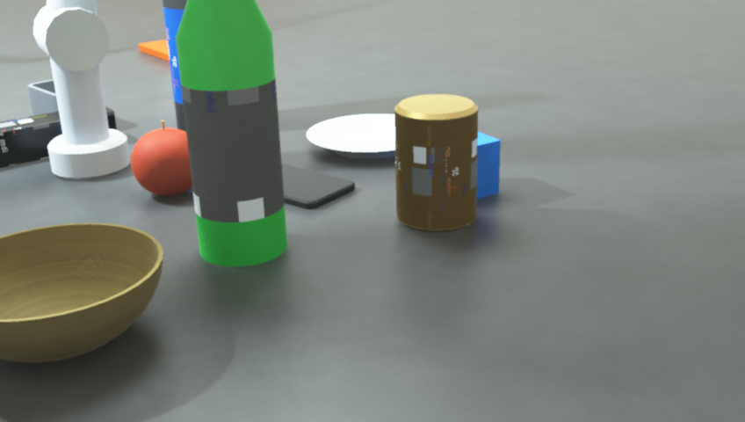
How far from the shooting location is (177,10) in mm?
1025

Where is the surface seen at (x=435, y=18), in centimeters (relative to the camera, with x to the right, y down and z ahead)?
(13.1, -39.9, 181.4)

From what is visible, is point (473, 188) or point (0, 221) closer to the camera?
point (473, 188)

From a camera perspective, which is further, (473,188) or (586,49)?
(586,49)

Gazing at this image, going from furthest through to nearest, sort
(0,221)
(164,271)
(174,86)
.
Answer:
(174,86) > (0,221) > (164,271)

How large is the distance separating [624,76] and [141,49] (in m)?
0.84

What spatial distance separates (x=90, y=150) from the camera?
931 millimetres

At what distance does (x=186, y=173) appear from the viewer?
0.86 metres

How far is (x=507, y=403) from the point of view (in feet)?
1.76

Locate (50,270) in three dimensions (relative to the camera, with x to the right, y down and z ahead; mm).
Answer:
(-249, 46, 676)

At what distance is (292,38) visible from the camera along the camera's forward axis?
1.66m

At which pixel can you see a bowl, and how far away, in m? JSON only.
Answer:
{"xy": [70, 282], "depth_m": 0.675}

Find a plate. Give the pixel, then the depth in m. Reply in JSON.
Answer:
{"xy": [357, 135], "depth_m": 1.050}

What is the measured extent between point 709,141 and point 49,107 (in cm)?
79.5

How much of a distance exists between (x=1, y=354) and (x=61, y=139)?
0.45 meters

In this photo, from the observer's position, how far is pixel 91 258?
2.234 ft

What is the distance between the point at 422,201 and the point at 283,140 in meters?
0.33

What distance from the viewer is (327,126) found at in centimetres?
105.1

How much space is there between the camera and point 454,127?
29.30 inches
